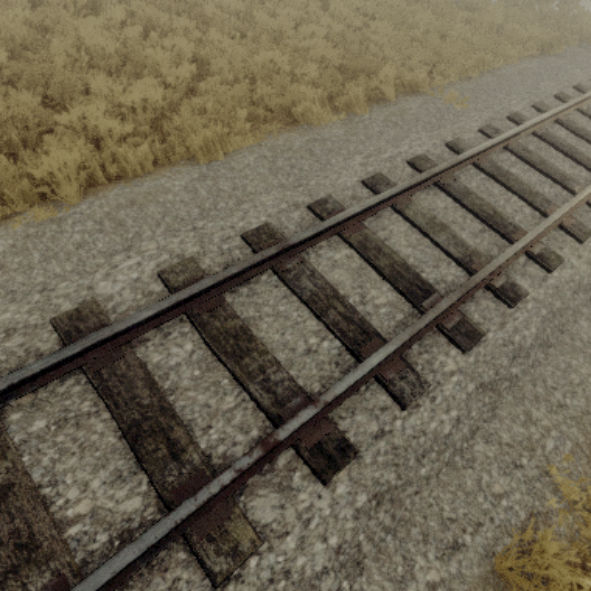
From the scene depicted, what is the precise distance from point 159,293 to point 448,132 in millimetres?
5715

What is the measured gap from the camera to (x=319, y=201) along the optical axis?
6148mm

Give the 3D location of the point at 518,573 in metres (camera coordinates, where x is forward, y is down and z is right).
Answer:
(4.06, 2.06, 1.69)

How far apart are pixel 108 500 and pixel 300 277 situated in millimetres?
2639

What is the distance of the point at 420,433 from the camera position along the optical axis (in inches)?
183

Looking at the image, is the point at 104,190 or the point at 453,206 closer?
the point at 104,190

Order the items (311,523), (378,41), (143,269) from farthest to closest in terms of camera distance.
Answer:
(378,41) → (143,269) → (311,523)

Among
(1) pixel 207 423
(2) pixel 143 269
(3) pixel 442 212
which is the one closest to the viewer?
(1) pixel 207 423

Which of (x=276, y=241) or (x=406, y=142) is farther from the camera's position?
(x=406, y=142)

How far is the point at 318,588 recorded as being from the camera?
3.83 m

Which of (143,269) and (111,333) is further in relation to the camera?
(143,269)

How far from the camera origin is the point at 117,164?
21.3 ft

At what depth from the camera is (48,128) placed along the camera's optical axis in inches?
270

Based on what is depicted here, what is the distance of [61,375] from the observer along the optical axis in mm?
4143

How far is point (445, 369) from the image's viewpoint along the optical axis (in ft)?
16.7

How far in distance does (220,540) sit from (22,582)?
1212 mm

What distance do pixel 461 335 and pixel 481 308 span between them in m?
0.60

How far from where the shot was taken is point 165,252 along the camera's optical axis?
523cm

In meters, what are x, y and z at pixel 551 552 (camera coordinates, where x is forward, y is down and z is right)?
(3.78, 1.79, 1.82)

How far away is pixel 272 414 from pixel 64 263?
2595 millimetres

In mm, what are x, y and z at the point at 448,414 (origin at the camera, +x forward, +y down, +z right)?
(4834, 1075, 1441)

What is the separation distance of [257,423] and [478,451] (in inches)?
82.3

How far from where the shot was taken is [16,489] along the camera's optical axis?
3.64 m
